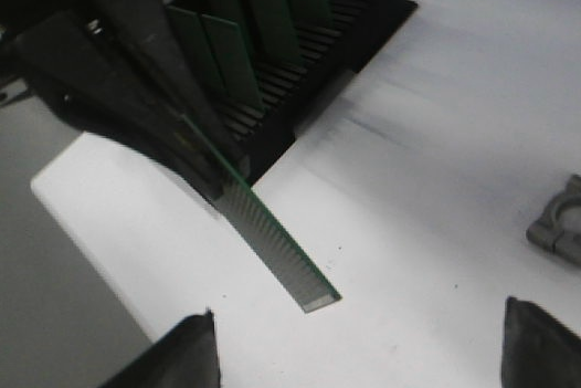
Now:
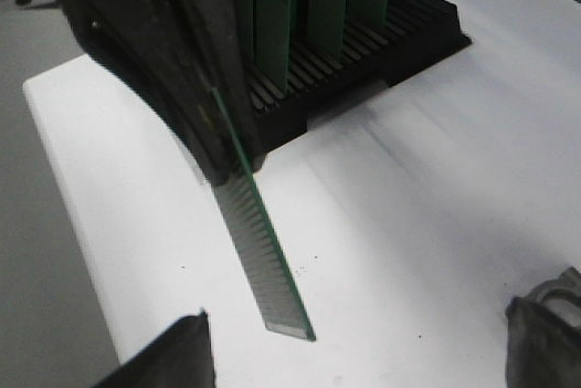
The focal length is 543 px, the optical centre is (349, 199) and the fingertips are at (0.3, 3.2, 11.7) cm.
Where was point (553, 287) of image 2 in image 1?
[564, 199]
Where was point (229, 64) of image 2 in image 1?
[188, 90]
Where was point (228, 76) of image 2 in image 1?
[190, 100]
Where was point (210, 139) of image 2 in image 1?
[194, 158]
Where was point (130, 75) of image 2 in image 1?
[111, 130]
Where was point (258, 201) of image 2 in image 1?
[259, 204]
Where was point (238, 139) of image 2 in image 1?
[218, 151]
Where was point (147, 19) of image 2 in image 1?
[106, 76]
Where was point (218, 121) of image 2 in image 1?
[195, 141]
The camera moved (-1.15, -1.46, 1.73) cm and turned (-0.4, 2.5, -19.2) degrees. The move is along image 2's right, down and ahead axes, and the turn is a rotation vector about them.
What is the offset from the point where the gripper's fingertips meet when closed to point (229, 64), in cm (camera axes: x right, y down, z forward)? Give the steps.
In image 1: (188, 90)
Lens distortion: small
Corrected for the turn = (188, 90) rotated by (0.4, -2.5, 19.2) degrees = (208, 33)
Parallax in y = 33 − 64 = -31 px
Pixels from centre = 33 − 199 = -166 px
Depth = (focal length × move down − pixels from centre × move ahead) / parallax = (543 × (-1.46) − (-166) × 1.73) / (-31) = (-792.78 − (-287.18)) / (-31) = -505.6 / (-31) = 16.3 cm
Right of the camera = (x − centre x) × depth / focal length = (229 − 349) × 16.3 / 543 = -3.6 cm
Down from the camera = (y − centre y) × depth / focal length = (64 − 199) × 16.3 / 543 = -4.1 cm
From the fingertips = (right, down, depth) − fingertips = (-3.6, -4.1, 16.3) − (0.3, 3.2, 11.7) = (-3.9, -7.3, 4.6) cm
Between the fingers? no
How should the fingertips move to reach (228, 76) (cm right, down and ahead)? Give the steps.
In image 1: (190, 100)
Lens distortion: small
Corrected for the turn = (190, 100) rotated by (0.4, -2.5, 19.2) degrees = (207, 43)
Parallax in y = 43 − 76 = -33 px
Pixels from centre = 43 − 199 = -156 px
Depth = (focal length × move down − pixels from centre × move ahead) / parallax = (543 × (-1.46) − (-156) × 1.73) / (-33) = (-792.78 − (-269.88)) / (-33) = -522.9 / (-33) = 15.8 cm
Right of the camera = (x − centre x) × depth / focal length = (228 − 349) × 15.8 / 543 = -3.5 cm
Down from the camera = (y − centre y) × depth / focal length = (76 − 199) × 15.8 / 543 = -3.6 cm
From the fingertips = (right, down, depth) − fingertips = (-3.5, -3.6, 15.8) − (0.3, 3.2, 11.7) = (-3.8, -6.8, 4.1) cm
Between the fingers? no
